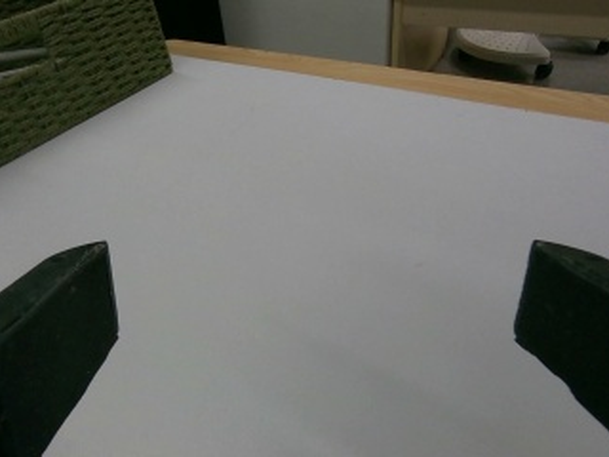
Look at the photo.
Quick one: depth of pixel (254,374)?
21.8 centimeters
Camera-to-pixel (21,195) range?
36.3 centimeters
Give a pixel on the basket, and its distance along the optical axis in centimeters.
(18,79), 39.6 centimeters
